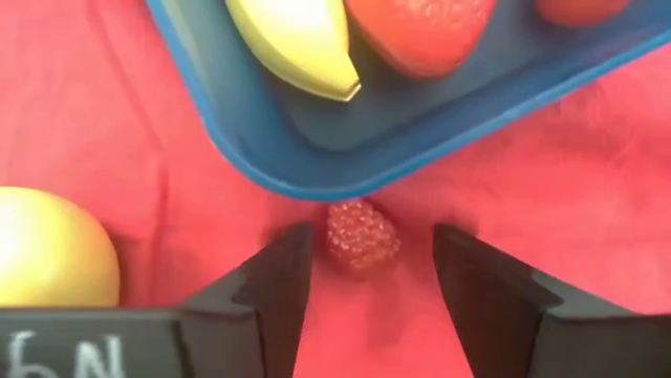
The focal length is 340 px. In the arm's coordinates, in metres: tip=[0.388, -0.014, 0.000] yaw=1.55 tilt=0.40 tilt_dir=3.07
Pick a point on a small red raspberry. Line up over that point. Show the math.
Small red raspberry: at (362, 236)
Where the gripper would land: (365, 244)
Offset right in the image ≈ -0.001 m
Offset up in the image ≈ 0.002 m
Image right, in the arm's axes = (cos(yaw), sin(yaw)) = (cos(1.55), sin(1.55)) = (0.021, 1.000)
Image up, in the arm's axes = (-sin(yaw), cos(yaw)) = (-1.000, 0.021)
Move = offset right * image right + offset up * image up = -0.001 * (0.021, 1.000) + 0.002 * (-1.000, 0.021) = (-0.002, -0.001) m
Goal = tip + move = (0.388, -0.014) + (-0.002, -0.001) = (0.386, -0.015) m
Length of the move = sqrt((-0.002)^2 + (-0.001)^2) = 0.002 m
Lined up before moving (within 0.02 m)? 0.002 < 0.02, so yes
